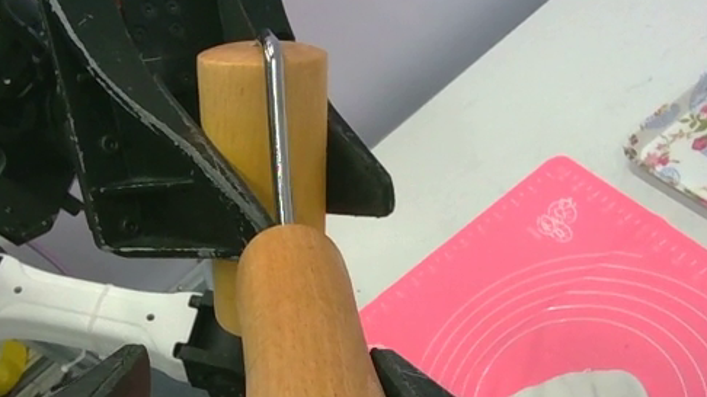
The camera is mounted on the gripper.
Is a 5 cm forward movement of the gripper going to overshoot the wooden roller at x=229, y=63 with the fingertips? -> no
Is the wooden roller at x=229, y=63 more than 5 cm from where the gripper's forward line would pass? -> no
